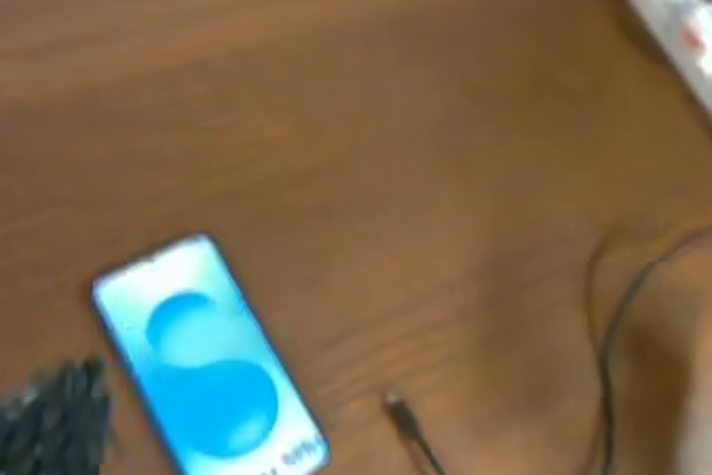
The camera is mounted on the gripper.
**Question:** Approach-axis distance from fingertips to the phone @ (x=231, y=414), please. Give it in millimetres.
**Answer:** 217 mm in the pointing direction.

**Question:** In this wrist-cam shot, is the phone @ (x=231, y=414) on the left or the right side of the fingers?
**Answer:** It's left for the phone @ (x=231, y=414).

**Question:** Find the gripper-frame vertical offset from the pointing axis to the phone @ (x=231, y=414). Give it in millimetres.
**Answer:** You'd move 224 mm down.

